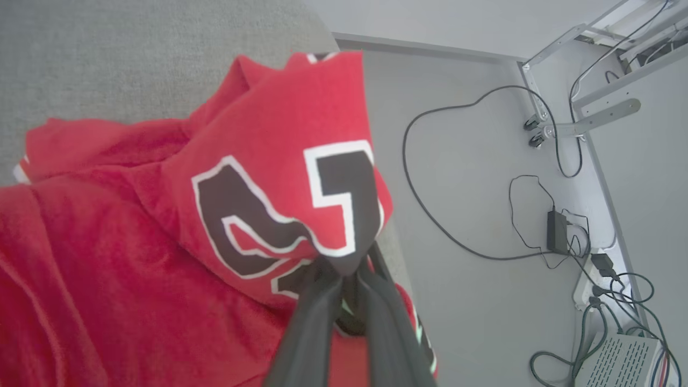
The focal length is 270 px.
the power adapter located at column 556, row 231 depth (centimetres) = 76
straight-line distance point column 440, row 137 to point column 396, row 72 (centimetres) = 22
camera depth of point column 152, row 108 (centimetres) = 19
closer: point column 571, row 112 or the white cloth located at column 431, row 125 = not in this picture
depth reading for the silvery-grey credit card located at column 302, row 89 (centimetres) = no silvery-grey credit card in view
